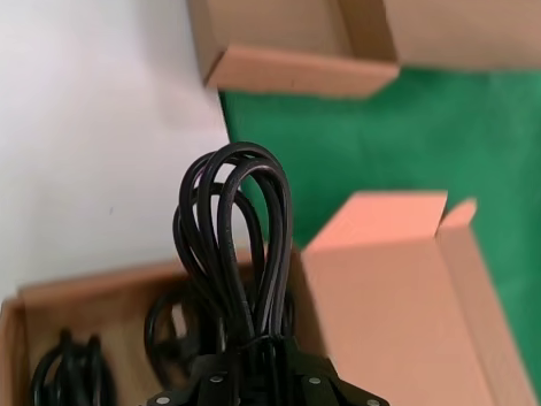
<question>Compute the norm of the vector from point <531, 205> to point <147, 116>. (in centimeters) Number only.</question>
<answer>41.0</answer>
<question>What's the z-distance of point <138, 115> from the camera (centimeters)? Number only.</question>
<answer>35.4</answer>
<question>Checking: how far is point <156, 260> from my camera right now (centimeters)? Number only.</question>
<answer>32.4</answer>
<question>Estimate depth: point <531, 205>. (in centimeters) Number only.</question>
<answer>49.6</answer>
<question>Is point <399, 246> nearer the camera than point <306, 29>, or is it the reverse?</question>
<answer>point <399, 246></answer>
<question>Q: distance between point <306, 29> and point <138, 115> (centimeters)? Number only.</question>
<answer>20.3</answer>
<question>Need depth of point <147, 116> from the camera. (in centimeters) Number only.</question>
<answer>35.8</answer>
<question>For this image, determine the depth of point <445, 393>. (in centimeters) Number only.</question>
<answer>35.4</answer>
